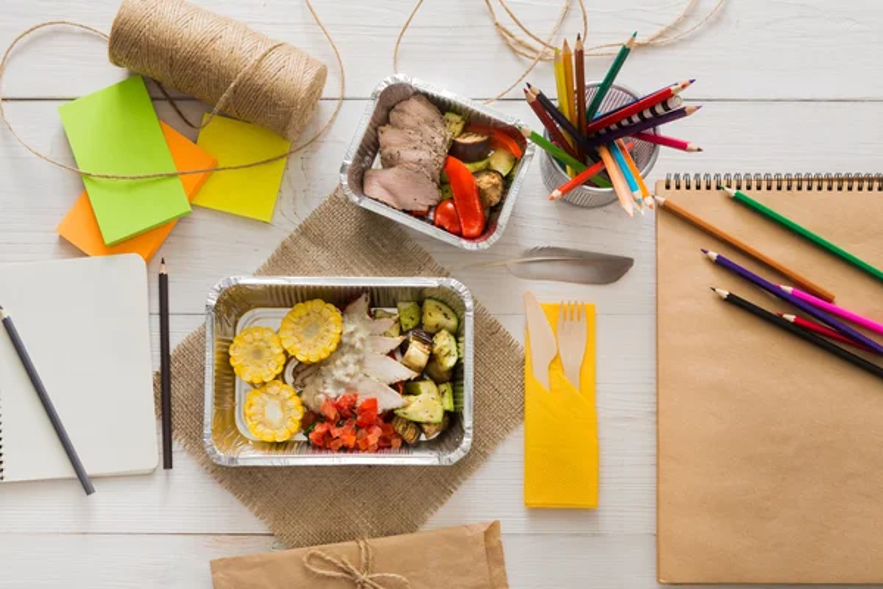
The object referred to as the orange sticky note at (152, 239) is roughly 0.14m long.
The overall length of the black pencil at (165, 367) works out to 0.18m.
Edge to edge, the orange sticky note at (152, 239) spans 0.08m.
Straight-line distance, the orange sticky note at (152, 239) to the aluminum foil food container at (339, 292): 0.17m.
The estimate for the length of the aluminum foil food container at (339, 292) is 0.21m.
Measured from the camera, the woven jute mat is 1.02m away.
